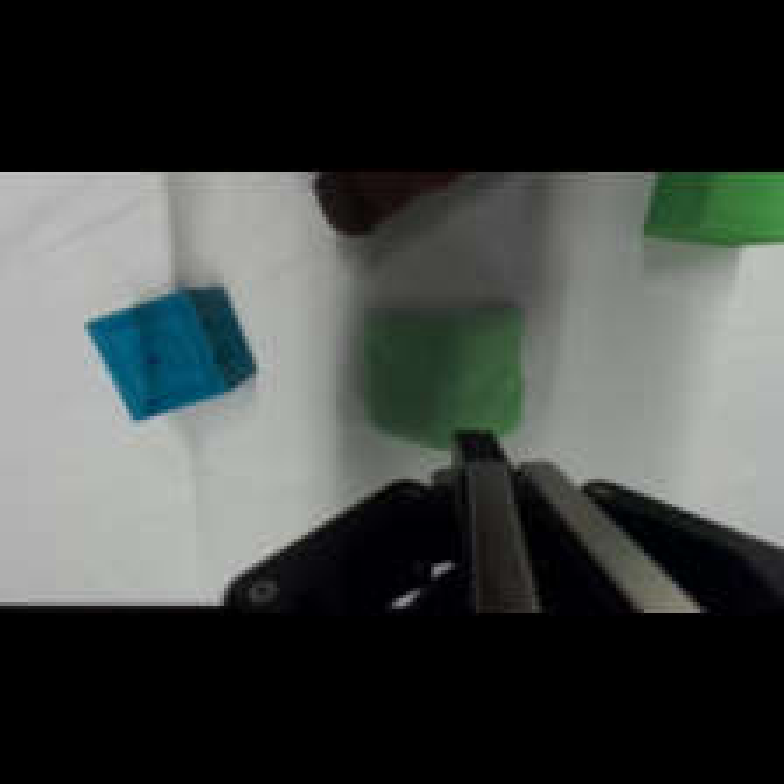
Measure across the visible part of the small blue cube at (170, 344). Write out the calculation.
True span ~ 5.6 cm
Opposite edges: (156, 301), (190, 404)
Apparent span = sqrt((190 - 156)**2 + (404 - 301)**2) = 108 px
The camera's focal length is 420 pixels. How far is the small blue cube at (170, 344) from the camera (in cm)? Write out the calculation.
Depth = focal length * true span / apparent span = 420 * 5.6 / 108 = 21.8 cm
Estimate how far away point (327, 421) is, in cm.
28.5
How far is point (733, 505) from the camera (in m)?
0.307
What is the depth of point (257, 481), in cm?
29.6
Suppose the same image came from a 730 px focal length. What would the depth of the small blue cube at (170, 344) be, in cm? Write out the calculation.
Depth = focal length * true span / apparent span = 730 * 5.6 / 108 = 37.9 cm
